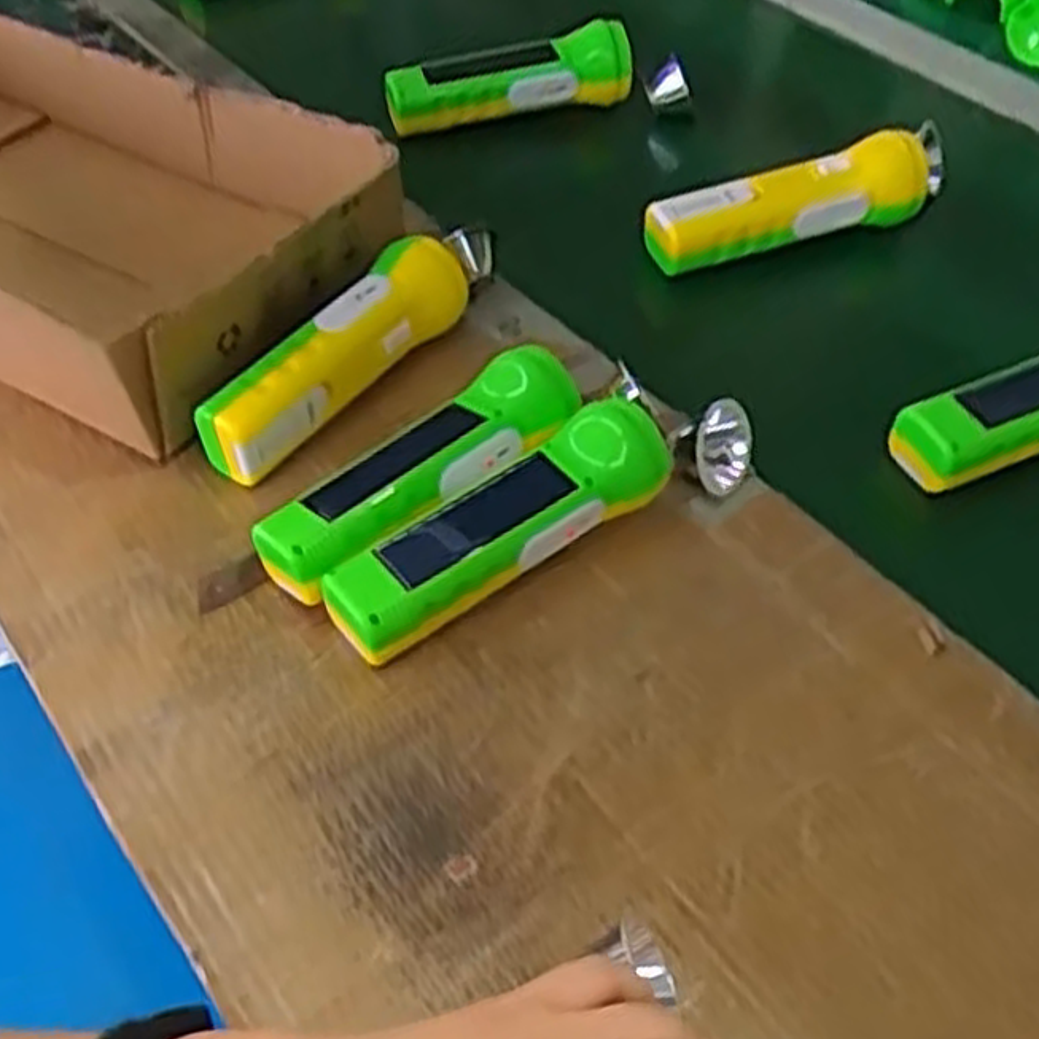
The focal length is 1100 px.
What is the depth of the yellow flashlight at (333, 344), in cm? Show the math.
Opposite edges: (204, 453), (461, 246)
Real size ≈ 16.9 cm
Size in the image = √((461 − 204)² + (453 − 246)²) = 330 px
Distance from the camera = focal length × real size ÷ size in the image = 1100 × 16.9 ÷ 330 = 56.3 cm
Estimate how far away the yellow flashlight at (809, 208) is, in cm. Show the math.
Opposite edges: (648, 254), (942, 160)
Real size ≈ 18.8 cm
Size in the image = √((942 − 648)² + (254 − 160)²) = 309 px
Distance from the camera = focal length × real size ÷ size in the image = 1100 × 18.8 ÷ 309 = 66.9 cm
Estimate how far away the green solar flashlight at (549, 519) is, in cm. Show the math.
Opposite edges: (327, 614), (740, 409)
Real size ≈ 21.0 cm
Size in the image = √((740 − 327)² + (614 − 409)²) = 461 px
Distance from the camera = focal length × real size ÷ size in the image = 1100 × 21.0 ÷ 461 = 50.1 cm
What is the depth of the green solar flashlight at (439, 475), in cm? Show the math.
Opposite edges: (269, 576), (565, 366)
Real size ≈ 17.0 cm
Size in the image = √((565 − 269)² + (576 − 366)²) = 363 px
Distance from the camera = focal length × real size ÷ size in the image = 1100 × 17.0 ÷ 363 = 51.5 cm
